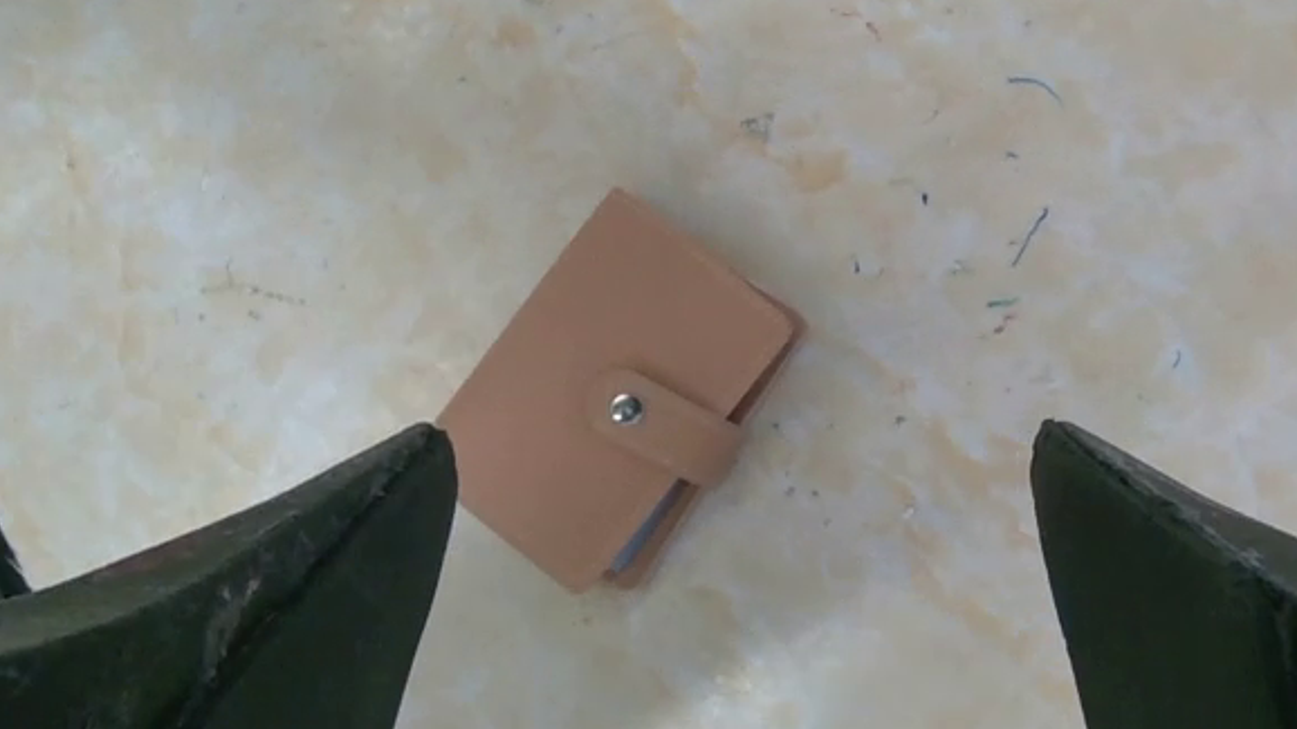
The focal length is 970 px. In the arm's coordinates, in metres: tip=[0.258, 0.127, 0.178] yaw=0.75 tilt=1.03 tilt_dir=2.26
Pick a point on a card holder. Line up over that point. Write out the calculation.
Card holder: at (611, 391)
Spot straight below the gripper: (697, 459)
Offset right in the picture ~ -0.026 m
Offset up in the picture ~ 0.020 m
Picture right, in the arm's axes = (cos(yaw), sin(yaw)) = (cos(0.75), sin(0.75)) = (0.732, 0.682)
Picture up, in the arm's axes = (-sin(yaw), cos(yaw)) = (-0.682, 0.732)
Move = offset right * picture right + offset up * picture up = -0.026 * (0.732, 0.682) + 0.020 * (-0.682, 0.732) = (-0.033, -0.003) m
Goal = tip + move = (0.258, 0.127) + (-0.033, -0.003) = (0.225, 0.124) m
Length of the move = sqrt((-0.033)**2 + (-0.003)**2) = 0.033 m
Lined up before moving (within 0.02 m)? 0.033 >= 0.02, so no
